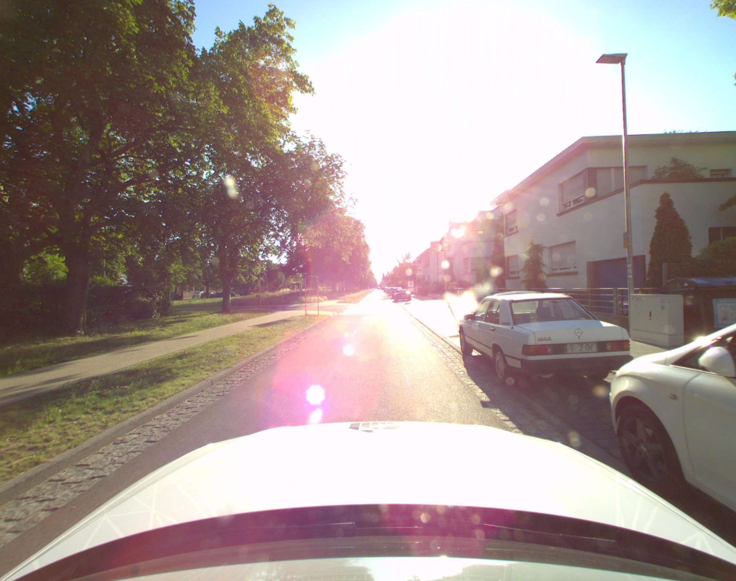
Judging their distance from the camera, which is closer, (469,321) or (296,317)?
(469,321)

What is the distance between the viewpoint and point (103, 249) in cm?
1025

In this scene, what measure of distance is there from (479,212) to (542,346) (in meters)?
37.8

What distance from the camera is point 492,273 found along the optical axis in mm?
24451

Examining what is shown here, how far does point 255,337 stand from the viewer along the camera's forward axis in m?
11.6

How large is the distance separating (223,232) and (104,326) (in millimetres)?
8357

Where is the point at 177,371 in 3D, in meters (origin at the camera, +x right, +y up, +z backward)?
(-3.58, -1.50, -6.92)

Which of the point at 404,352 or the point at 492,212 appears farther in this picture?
the point at 492,212

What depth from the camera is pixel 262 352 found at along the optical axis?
915 cm

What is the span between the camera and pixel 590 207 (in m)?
15.9

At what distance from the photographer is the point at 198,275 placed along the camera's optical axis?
68.7 m

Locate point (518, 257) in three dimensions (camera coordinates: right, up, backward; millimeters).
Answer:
(10181, 2237, -24409)

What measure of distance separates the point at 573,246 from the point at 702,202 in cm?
541

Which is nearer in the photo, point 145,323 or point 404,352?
point 404,352

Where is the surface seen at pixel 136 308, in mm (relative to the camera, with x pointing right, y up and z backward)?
(-10059, -787, -16039)

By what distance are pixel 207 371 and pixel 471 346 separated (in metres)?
5.35

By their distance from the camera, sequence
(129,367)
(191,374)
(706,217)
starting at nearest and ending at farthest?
(191,374), (129,367), (706,217)

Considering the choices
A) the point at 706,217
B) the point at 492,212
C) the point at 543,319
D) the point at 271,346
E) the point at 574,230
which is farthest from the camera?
the point at 492,212

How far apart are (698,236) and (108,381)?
17.6 meters

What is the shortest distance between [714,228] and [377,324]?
507 inches

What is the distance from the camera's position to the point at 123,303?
1606 centimetres

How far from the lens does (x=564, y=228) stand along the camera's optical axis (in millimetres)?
18205

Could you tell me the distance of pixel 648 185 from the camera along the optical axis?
12719 mm
